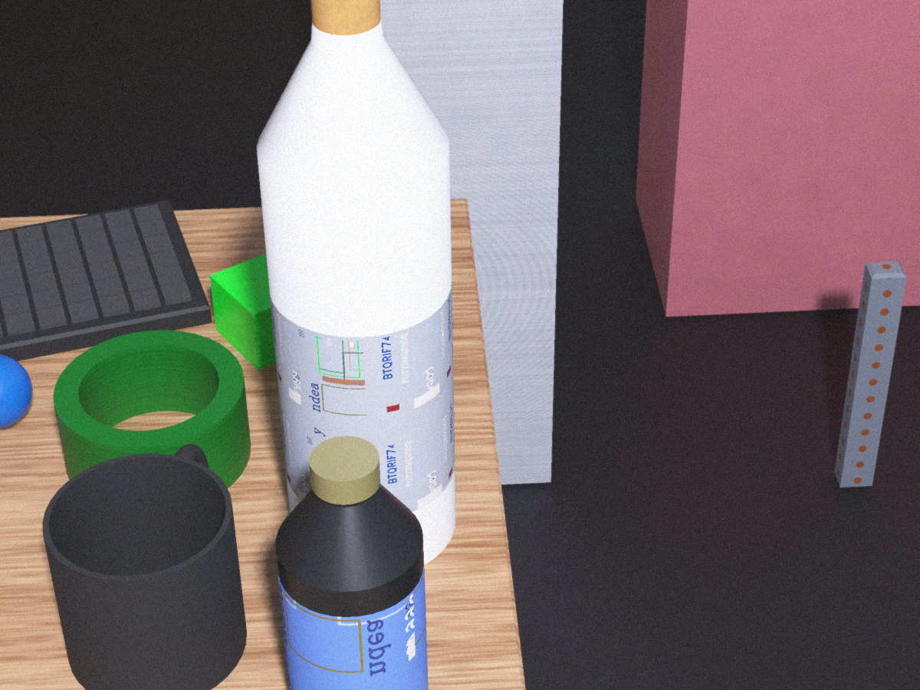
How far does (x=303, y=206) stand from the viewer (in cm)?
80.6

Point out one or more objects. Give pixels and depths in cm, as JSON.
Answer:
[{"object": "bottle", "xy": [362, 264], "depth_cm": 81.9}, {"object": "mug", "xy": [159, 609], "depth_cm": 83.0}]

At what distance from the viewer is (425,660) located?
84.1cm

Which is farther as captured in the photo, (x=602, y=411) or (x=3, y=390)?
(x=602, y=411)

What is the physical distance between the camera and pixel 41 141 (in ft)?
9.986

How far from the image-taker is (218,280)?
3.547 feet

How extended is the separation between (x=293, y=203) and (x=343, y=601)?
17.7 cm

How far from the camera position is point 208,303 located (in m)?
1.112

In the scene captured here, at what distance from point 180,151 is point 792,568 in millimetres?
1323

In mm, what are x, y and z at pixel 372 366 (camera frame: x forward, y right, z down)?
(854, -41, 10)

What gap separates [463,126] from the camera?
2.012 meters

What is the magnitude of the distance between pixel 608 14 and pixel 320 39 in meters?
2.674

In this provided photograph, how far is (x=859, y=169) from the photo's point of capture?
2.489m

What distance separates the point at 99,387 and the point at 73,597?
0.666 ft

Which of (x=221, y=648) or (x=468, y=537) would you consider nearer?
(x=221, y=648)

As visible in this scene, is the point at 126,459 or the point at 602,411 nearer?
the point at 126,459

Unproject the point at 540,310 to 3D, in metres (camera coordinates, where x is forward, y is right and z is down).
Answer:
(2.168, 0.097, -0.042)

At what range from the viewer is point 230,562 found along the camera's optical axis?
85.5 centimetres
